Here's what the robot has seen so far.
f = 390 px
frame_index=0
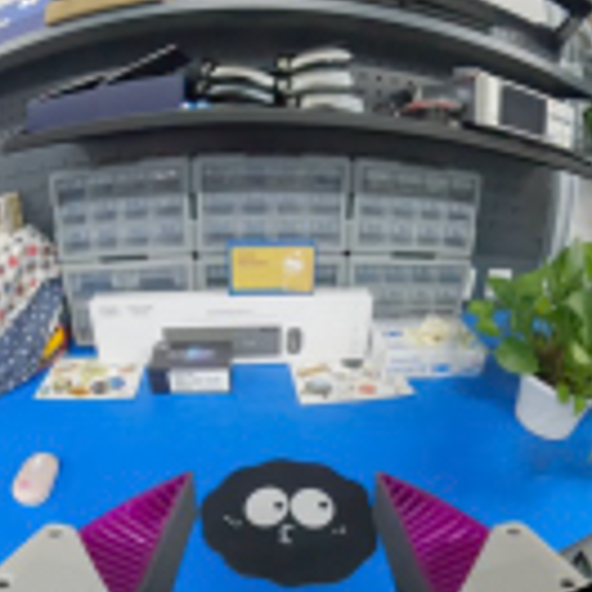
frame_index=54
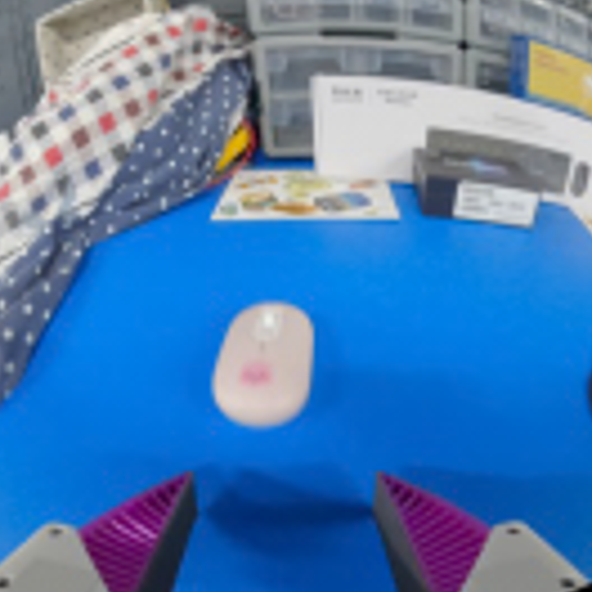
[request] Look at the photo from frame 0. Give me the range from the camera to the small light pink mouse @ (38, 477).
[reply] 15.7 inches
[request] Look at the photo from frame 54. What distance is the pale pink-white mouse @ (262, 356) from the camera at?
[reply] 9.2 inches
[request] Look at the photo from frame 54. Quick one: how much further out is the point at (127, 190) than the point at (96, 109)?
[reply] 2.2 inches
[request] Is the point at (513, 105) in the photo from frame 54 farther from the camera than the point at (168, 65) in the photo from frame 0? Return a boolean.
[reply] False
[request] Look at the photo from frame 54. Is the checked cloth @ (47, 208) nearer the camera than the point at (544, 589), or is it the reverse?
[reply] The point at (544, 589)
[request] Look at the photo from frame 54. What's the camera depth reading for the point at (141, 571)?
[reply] 3.1 inches
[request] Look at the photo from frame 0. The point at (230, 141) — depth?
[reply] 31.8 inches
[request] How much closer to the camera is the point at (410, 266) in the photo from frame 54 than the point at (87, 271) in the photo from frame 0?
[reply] 14.2 inches
